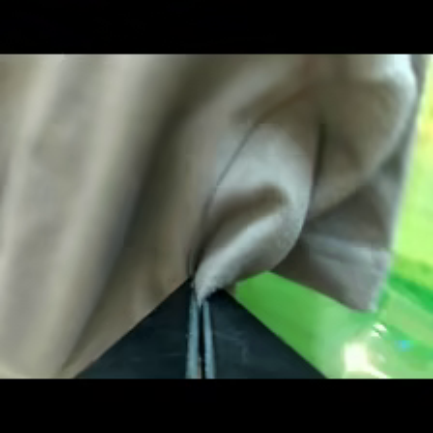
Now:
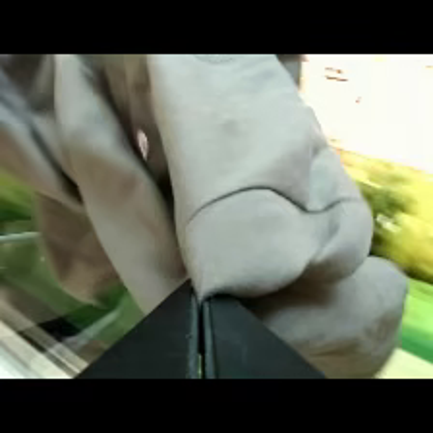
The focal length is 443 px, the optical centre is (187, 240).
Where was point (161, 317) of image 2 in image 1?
on the gripper
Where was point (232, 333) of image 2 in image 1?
on the gripper
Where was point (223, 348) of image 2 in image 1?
on the gripper
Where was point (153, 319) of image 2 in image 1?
on the gripper
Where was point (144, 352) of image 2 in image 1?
on the gripper
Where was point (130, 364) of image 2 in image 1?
on the gripper
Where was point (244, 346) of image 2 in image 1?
on the gripper
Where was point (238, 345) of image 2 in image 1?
on the gripper
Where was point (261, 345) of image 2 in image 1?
on the gripper
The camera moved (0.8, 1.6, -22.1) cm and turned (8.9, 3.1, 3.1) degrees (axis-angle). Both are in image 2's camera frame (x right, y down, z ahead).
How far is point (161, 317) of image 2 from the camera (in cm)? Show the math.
Same point in image 1: it moves with the camera, so can't triangulate
Depth ≈ 12.8 cm
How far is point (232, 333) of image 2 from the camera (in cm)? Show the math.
Same point in image 1: it moves with the camera, so can't triangulate
Depth ≈ 11.9 cm
